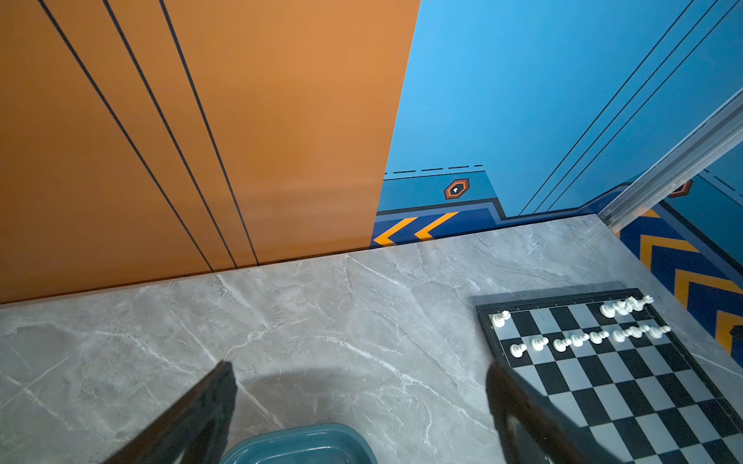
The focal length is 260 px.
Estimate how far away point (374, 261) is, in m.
0.46
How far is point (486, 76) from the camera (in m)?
0.29
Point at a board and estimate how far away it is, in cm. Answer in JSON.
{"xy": [633, 389], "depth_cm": 36.3}
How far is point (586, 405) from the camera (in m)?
0.34
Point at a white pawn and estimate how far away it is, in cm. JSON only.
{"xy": [517, 348], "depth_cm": 37.1}
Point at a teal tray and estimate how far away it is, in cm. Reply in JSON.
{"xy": [329, 443], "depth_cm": 30.1}
